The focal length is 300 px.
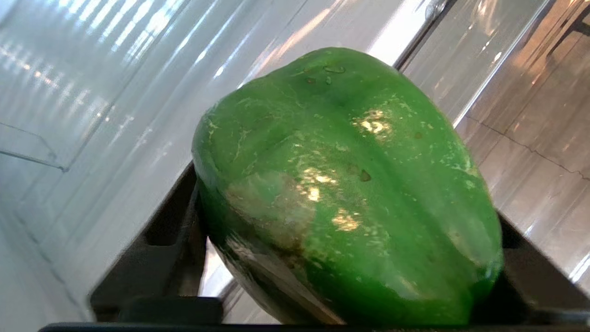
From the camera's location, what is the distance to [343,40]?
0.245m

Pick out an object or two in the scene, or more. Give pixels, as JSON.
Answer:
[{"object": "bell pepper", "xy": [345, 185]}]
